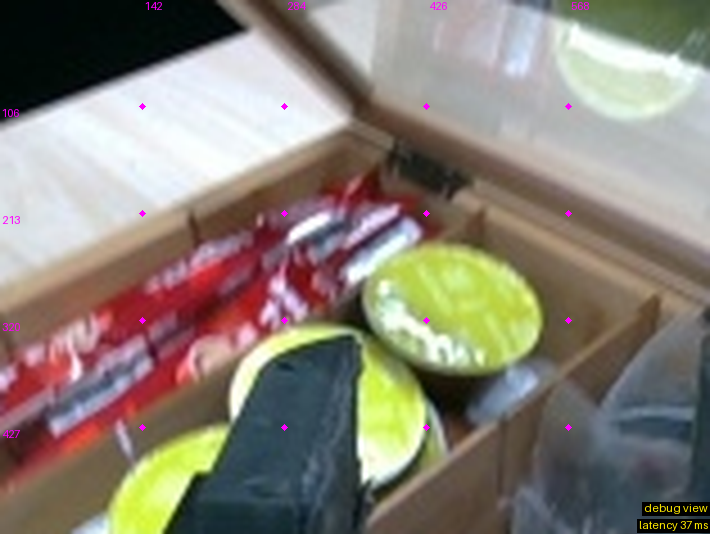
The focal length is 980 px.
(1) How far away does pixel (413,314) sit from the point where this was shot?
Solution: 28.2 centimetres.
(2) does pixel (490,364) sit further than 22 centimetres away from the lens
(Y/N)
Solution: Y.
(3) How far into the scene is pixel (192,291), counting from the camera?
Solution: 29.4 centimetres.
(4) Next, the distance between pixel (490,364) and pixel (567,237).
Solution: 5.8 centimetres.
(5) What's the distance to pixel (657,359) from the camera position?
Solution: 26.0 centimetres.
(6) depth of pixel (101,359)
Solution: 27.9 centimetres.
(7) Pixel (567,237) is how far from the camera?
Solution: 30.6 centimetres.
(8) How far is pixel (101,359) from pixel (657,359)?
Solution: 15.3 centimetres.
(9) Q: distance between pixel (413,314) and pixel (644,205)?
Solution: 7.3 centimetres.
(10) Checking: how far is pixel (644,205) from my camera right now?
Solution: 27.8 centimetres.
